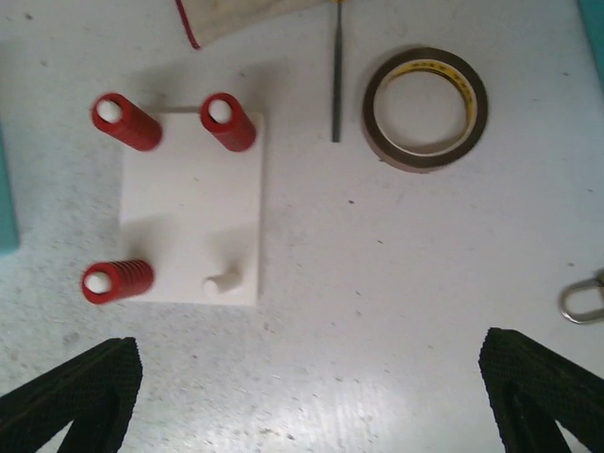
1. width of the tape roll at pixel <437, 61>, in m?
Best guess: 0.101 m.
2. How far are the white peg board at pixel <192, 192> and the tape roll at pixel <437, 61> from each other, in m?
The distance is about 0.228 m.
3. please estimate depth for the tape roll at pixel <437, 61>
Report lengths in m.
It's roughly 0.296 m from the lens.
4. What's the depth of the white peg board at pixel <192, 192> in this frame, in m?
I'd say 0.305 m.
